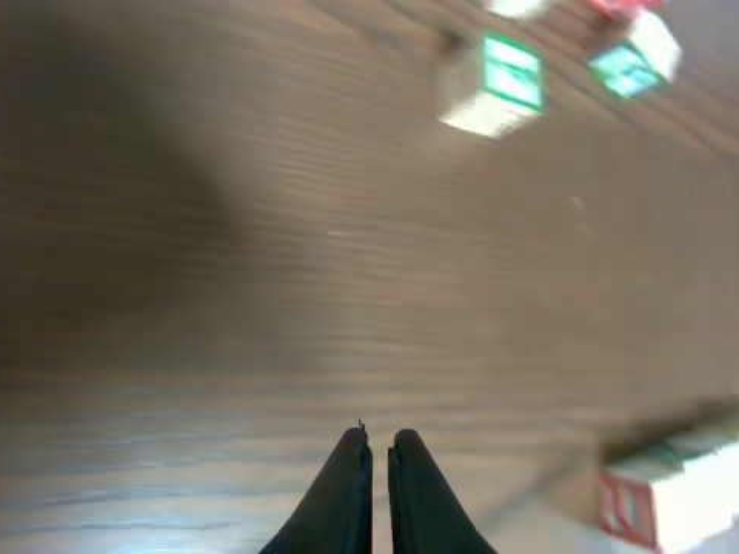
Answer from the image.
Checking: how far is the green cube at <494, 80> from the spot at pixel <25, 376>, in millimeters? 195
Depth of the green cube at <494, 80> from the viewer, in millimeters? 206
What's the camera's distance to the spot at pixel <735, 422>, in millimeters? 310
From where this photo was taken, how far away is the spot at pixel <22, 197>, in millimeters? 146
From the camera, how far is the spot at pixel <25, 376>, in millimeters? 141
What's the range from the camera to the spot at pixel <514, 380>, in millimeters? 230
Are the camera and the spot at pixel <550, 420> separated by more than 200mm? Yes.
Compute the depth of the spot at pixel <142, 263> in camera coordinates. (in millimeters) 159
